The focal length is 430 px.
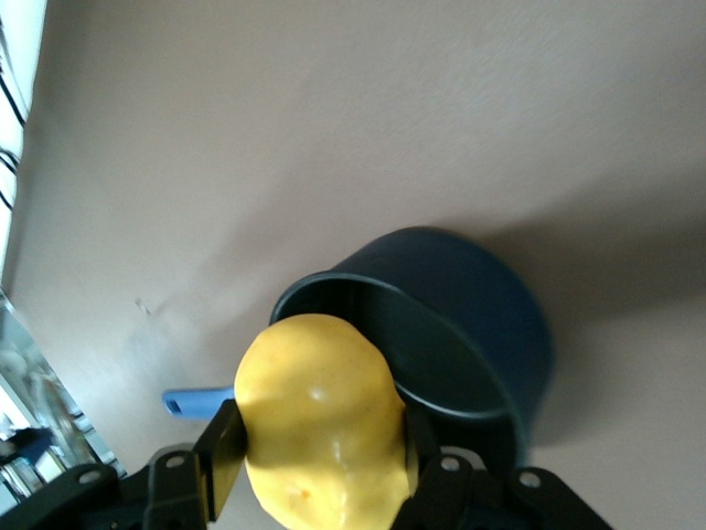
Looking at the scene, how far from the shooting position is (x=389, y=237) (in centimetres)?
27.6

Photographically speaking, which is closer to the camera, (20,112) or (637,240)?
(637,240)

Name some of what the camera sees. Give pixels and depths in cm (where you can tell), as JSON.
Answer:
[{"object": "potato", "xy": [320, 425], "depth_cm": 13.0}, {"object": "pot", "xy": [441, 331]}]

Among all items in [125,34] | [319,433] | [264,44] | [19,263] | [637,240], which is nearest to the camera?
[319,433]

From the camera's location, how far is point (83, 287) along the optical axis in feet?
2.380

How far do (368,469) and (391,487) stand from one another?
0.039ft

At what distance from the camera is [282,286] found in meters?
0.407

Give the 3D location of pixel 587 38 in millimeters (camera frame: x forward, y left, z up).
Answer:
(196, -107, 106)

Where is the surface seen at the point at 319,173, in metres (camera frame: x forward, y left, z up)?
(0.322, 0.027, 0.070)

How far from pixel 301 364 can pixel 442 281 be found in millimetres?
103

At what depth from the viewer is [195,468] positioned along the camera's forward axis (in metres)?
0.112

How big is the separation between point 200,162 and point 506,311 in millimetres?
308

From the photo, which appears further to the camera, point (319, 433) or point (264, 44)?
point (264, 44)

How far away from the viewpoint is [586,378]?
0.269m

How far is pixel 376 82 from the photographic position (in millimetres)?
264

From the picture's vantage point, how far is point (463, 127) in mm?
246

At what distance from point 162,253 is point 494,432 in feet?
1.383

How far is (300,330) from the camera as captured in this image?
143 mm
